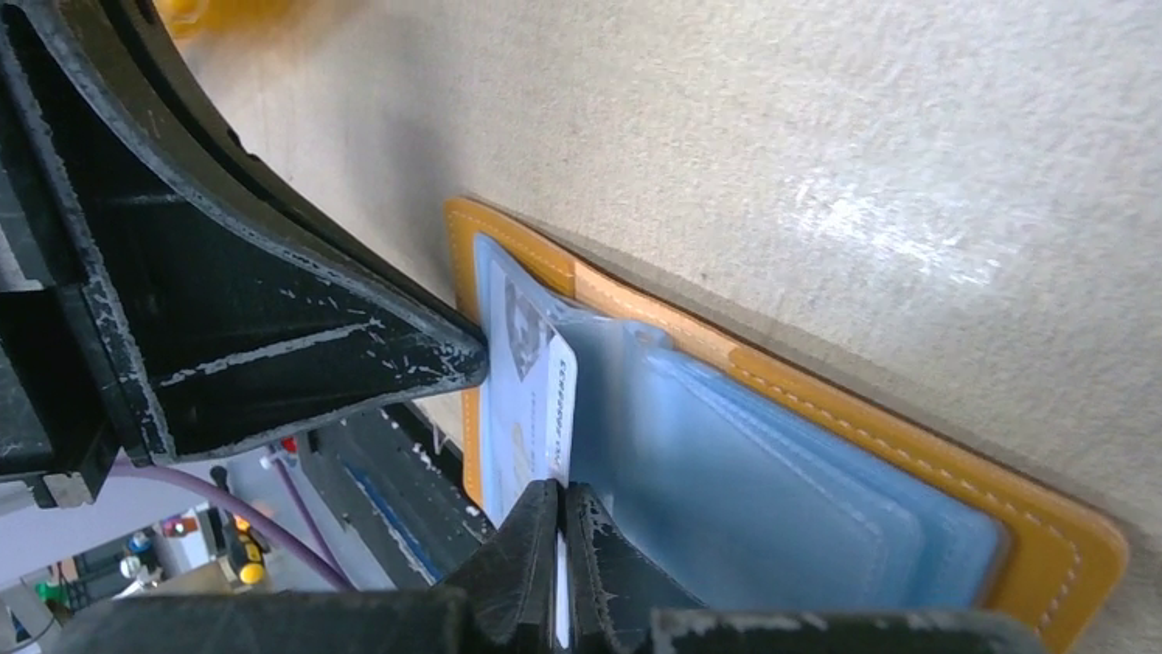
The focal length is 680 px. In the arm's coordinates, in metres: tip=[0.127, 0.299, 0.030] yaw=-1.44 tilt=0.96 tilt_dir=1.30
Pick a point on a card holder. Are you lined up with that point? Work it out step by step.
Card holder: at (1066, 558)
Spot straight below the gripper: (631, 470)
Error right in the picture ≈ 0.082 m
Error up in the picture ≈ 0.033 m, after correcting for the viewing angle (in raw pixels, the point is below the landing spot)
Picture right, in the arm's axes = (cos(yaw), sin(yaw)) = (cos(-1.44), sin(-1.44)) = (0.130, -0.991)
Picture up, in the arm's axes = (-sin(yaw), cos(yaw)) = (0.991, 0.130)
Move = error right · picture right + error up · picture up = 0.082 · (0.130, -0.991) + 0.033 · (0.991, 0.130) = (0.043, -0.077) m
Target = tip + move = (0.127, 0.299) + (0.043, -0.077) = (0.170, 0.222) m
Length of the move = √(0.043² + (-0.077)²) = 0.088 m
Lined up (within 0.02 m)? 0.088 ≥ 0.02, so no
